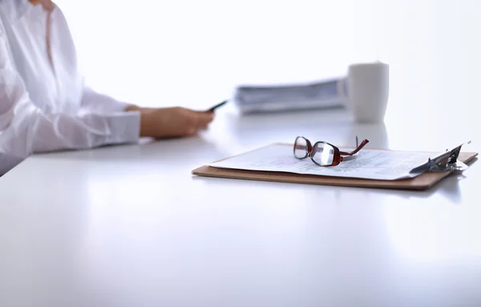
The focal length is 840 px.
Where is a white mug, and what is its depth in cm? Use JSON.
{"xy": [366, 91], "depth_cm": 161.1}
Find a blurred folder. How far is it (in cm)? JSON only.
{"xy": [288, 96], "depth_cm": 204.6}
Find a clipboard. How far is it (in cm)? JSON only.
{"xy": [331, 180], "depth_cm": 98.9}
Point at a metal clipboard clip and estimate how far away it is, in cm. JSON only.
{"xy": [443, 162], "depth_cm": 101.1}
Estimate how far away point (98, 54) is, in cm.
242.3
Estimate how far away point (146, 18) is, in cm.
239.6
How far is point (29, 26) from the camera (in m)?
1.705
